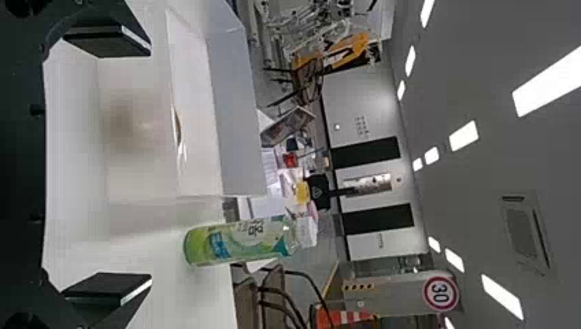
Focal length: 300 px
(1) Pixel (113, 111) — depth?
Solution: 300 mm.
